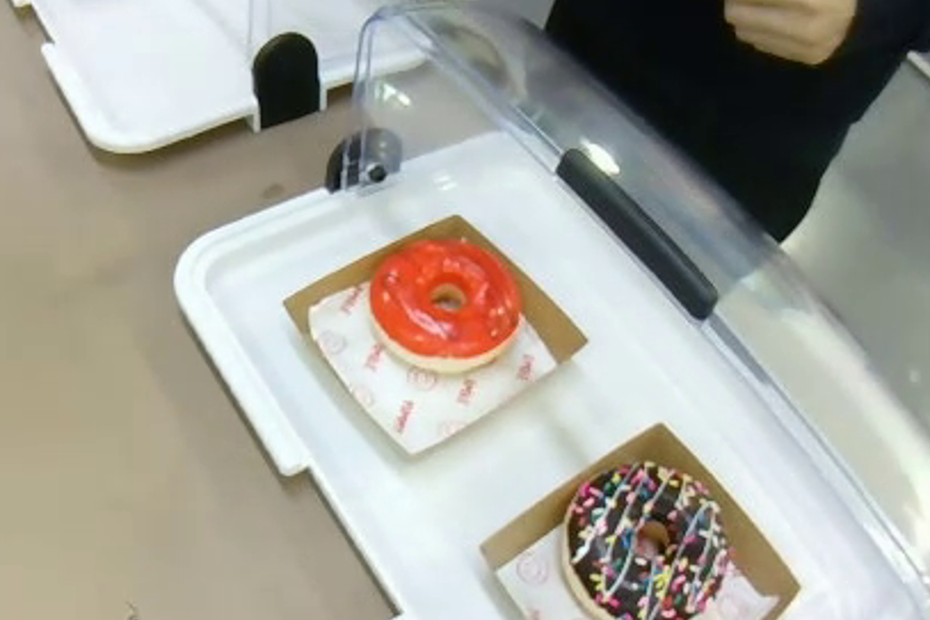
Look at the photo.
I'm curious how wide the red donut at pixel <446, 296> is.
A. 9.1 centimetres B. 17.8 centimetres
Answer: A
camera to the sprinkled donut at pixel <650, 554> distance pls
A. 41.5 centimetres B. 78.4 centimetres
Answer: A
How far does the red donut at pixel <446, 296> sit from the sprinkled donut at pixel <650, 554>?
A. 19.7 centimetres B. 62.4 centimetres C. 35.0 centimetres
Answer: A
